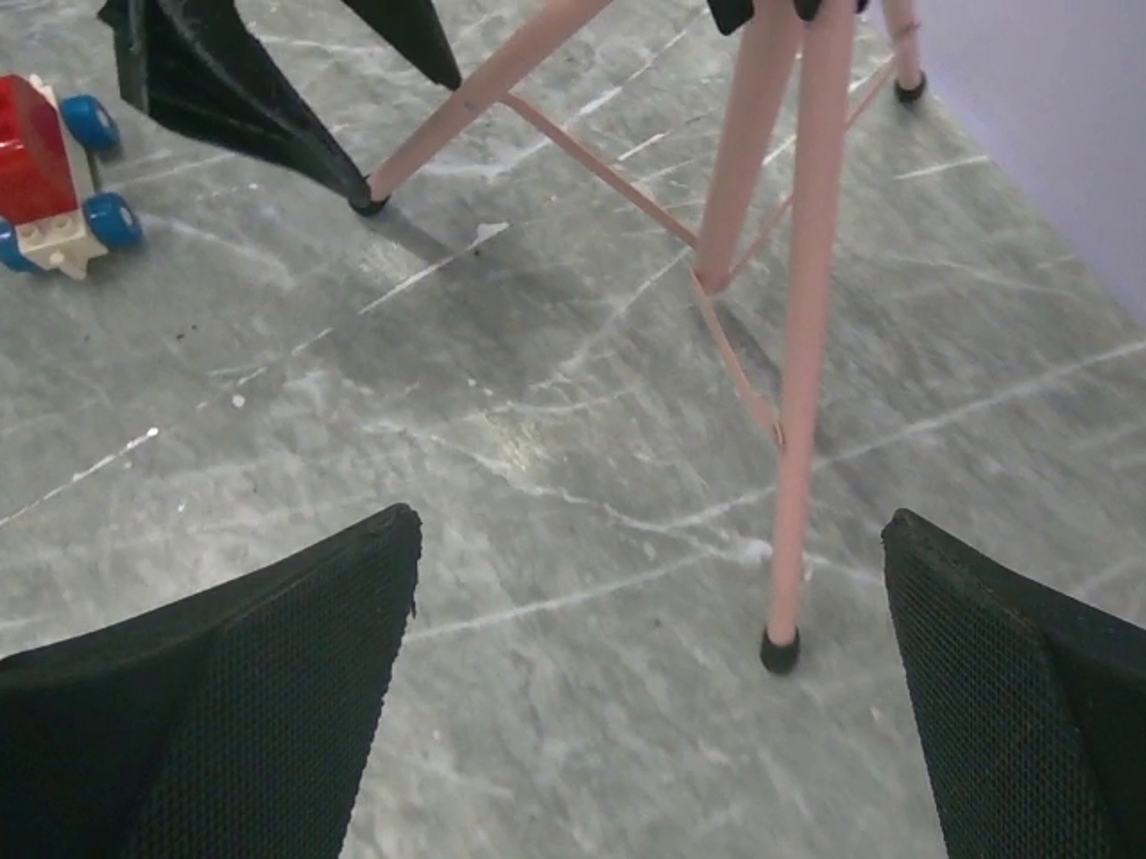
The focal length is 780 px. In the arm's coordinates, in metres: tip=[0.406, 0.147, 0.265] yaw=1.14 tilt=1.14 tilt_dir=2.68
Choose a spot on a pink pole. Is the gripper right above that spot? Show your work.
Pink pole: at (824, 40)
Spot straight below the gripper: (631, 594)
Gap right in the image ≈ 0.043 m
Gap up in the image ≈ 0.124 m
Image right, in the arm's axes = (cos(yaw), sin(yaw)) = (cos(1.14), sin(1.14)) = (0.418, 0.909)
Image up, in the arm's axes = (-sin(yaw), cos(yaw)) = (-0.909, 0.418)
Move = gap right × image right + gap up × image up = 0.043 × (0.418, 0.909) + 0.124 × (-0.909, 0.418) = (-0.095, 0.091) m
Goal = tip + move = (0.406, 0.147) + (-0.095, 0.091) = (0.311, 0.238) m
Distance to move = √((-0.095)² + 0.091²) = 0.132 m
Lined up (within 0.02 m)? 0.132 ≥ 0.02, so no
